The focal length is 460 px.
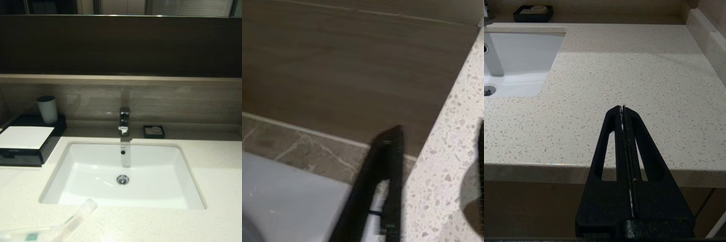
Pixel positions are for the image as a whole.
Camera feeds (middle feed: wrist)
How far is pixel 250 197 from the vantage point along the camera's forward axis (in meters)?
0.667

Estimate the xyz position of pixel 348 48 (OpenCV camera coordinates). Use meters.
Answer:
(-0.015, -0.081, 0.525)

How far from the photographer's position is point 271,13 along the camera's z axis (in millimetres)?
542

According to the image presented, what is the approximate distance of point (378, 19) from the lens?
45.8 cm

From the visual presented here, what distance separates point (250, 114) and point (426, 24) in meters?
0.484

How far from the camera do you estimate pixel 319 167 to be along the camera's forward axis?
717 millimetres

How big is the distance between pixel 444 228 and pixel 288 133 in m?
0.521

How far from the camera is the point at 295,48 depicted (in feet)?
1.906

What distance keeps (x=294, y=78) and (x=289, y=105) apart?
90mm

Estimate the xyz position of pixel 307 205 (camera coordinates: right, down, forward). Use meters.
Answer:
(-0.076, 0.116, 0.624)

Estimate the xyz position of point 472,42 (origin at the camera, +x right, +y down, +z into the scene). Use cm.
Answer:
(10.1, -7.2, 41.7)

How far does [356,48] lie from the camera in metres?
0.518

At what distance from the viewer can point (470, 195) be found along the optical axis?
29.9 cm

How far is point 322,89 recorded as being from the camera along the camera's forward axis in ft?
2.090

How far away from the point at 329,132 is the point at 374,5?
32.7 cm

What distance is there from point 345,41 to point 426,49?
0.333ft

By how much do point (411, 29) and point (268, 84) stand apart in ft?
1.059

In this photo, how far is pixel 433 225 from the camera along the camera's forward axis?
0.958 feet
